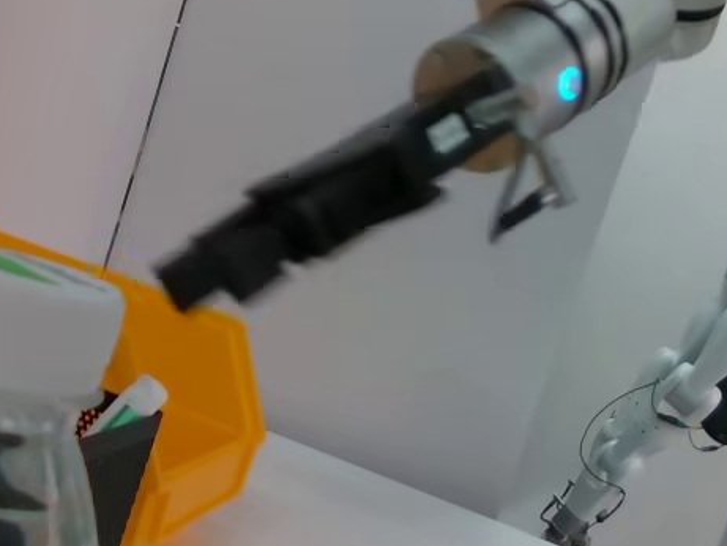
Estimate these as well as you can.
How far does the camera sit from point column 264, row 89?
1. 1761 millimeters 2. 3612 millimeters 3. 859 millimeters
3
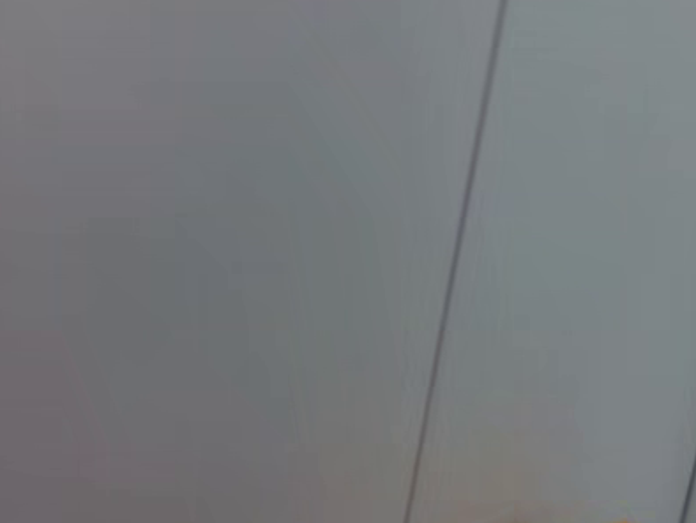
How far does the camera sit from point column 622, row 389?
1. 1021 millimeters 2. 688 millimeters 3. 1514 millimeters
2
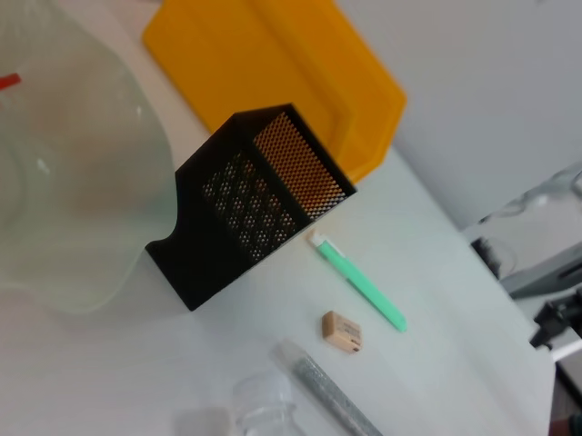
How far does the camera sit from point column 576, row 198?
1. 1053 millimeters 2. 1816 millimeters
2
